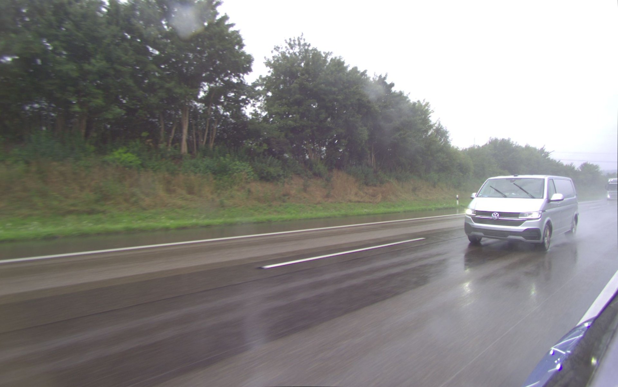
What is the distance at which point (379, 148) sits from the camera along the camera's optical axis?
34.5m

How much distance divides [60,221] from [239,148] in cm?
1147

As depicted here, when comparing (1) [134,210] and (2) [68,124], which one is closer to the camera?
(1) [134,210]

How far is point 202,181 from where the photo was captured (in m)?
18.1

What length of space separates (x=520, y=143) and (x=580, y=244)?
55.9 m

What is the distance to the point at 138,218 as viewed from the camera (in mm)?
13878

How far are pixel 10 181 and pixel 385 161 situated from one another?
30.3 meters

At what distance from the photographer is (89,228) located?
36.0 ft

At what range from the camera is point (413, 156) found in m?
38.5

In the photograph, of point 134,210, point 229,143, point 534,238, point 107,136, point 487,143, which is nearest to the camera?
point 534,238

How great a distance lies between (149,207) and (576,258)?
15568 mm

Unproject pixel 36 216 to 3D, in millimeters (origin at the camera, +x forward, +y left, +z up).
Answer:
(12286, 10325, -978)

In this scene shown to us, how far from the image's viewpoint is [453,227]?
41.1ft

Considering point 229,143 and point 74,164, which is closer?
point 74,164

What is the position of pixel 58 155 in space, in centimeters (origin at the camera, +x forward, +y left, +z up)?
(1456, 1122, 151)

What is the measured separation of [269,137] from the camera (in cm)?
2419

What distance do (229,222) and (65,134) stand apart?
10.4 meters

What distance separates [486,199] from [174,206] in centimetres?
1338

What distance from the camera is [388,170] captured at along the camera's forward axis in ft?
105

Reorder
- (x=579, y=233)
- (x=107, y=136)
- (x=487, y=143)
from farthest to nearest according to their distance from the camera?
(x=487, y=143) → (x=107, y=136) → (x=579, y=233)

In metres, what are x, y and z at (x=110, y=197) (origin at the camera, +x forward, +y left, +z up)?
(14.28, 8.69, -0.31)

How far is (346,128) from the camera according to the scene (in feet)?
101

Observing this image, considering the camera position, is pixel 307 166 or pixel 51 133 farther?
pixel 307 166
